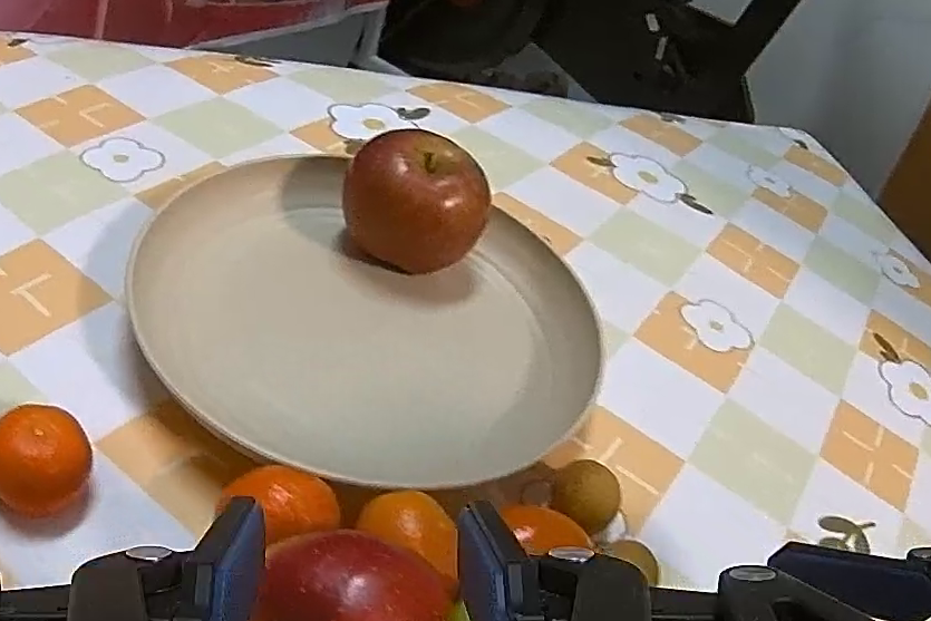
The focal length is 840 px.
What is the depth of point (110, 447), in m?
0.287
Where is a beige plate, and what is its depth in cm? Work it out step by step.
Position in the image: (351, 369)
Edges: (133, 252), (590, 403)
Span in the image = sqrt((590 - 133)^2 + (403 - 252)^2) = 481 px
Real span ≈ 19.1 cm
Distance from the camera = focal length * real span / span in the image = 840 * 19.1 / 481 = 33.4 cm
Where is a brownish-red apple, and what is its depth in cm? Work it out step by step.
Position in the image: (414, 188)
Edges: (346, 171), (483, 229)
Span in the image = sqrt((483 - 346)^2 + (229 - 171)^2) = 149 px
Real span ≈ 6.4 cm
Distance from the camera = focal length * real span / span in the image = 840 * 6.4 / 149 = 36.1 cm
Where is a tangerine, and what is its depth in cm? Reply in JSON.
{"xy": [36, 450], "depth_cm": 24.8}
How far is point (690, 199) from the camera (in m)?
0.506
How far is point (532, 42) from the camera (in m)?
1.443
